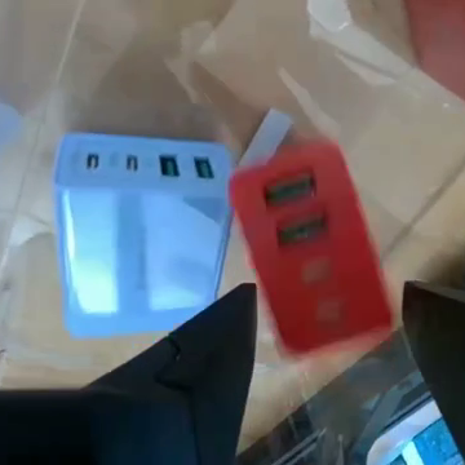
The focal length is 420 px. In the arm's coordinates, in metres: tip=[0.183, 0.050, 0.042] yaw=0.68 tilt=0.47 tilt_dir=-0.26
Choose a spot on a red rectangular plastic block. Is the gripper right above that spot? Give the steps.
Red rectangular plastic block: pixel (295, 202)
Where the gripper would land: (335, 302)
Gap right in the picture ≈ -0.007 m
Gap up in the picture ≈ 0.023 m
Picture right, in the arm's axes = (cos(yaw), sin(yaw)) = (cos(0.68), sin(0.68)) = (0.778, 0.629)
Picture up, in the arm's axes = (-sin(yaw), cos(yaw)) = (-0.629, 0.778)
Move = gap right × picture right + gap up × picture up = -0.007 × (0.778, 0.629) + 0.023 × (-0.629, 0.778) = (-0.020, 0.013) m
New position = tip + move = (0.183, 0.050) + (-0.020, 0.013) = (0.163, 0.063) m
Length of the move = √((-0.020)² + 0.013²) = 0.024 m
Lined up (within 0.02 m)? 0.024 ≥ 0.02, so no
